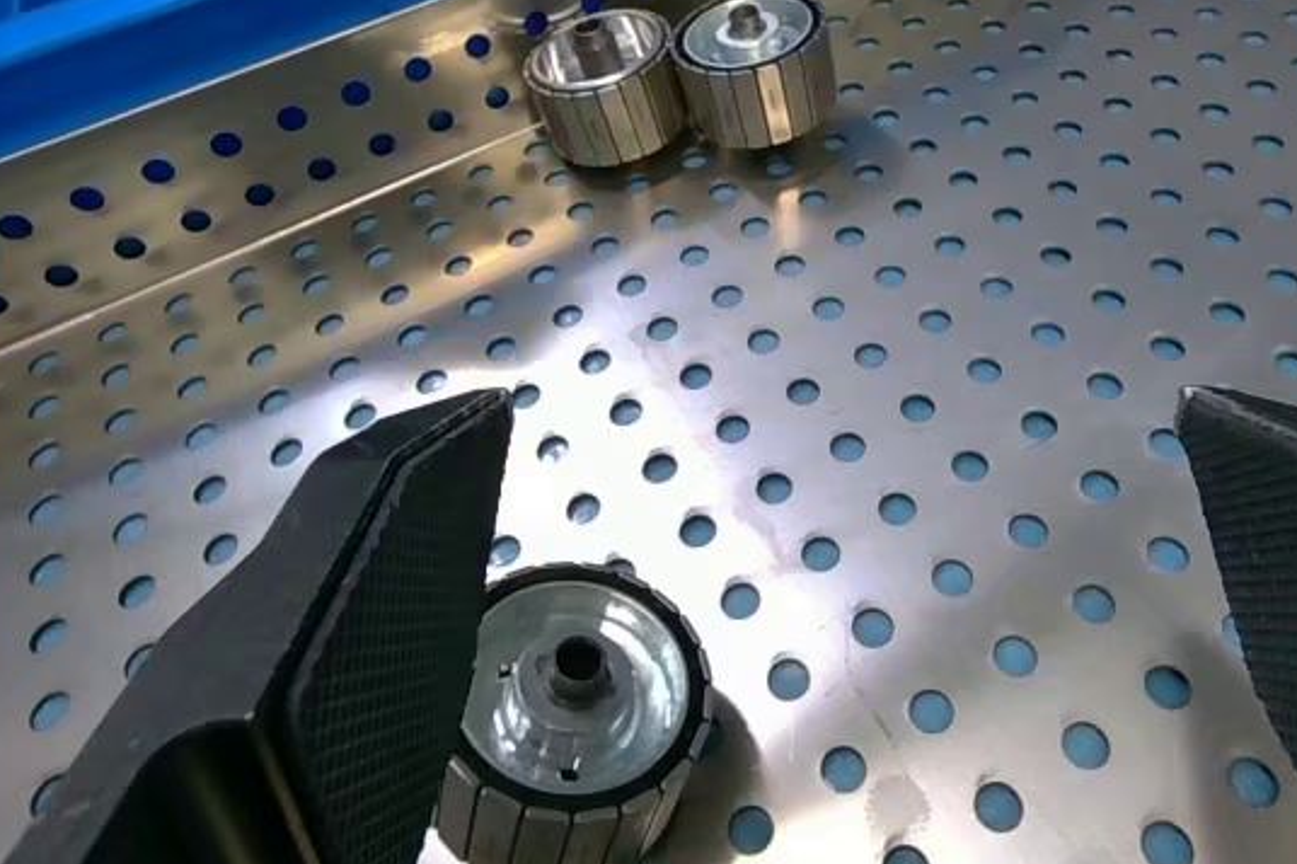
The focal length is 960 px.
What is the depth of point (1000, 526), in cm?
15.5
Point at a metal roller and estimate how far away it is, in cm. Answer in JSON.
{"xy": [756, 61], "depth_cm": 21.6}
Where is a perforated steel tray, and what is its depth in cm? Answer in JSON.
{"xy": [1174, 127], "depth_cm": 21.7}
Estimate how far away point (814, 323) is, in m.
0.19
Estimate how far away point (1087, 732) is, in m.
0.13
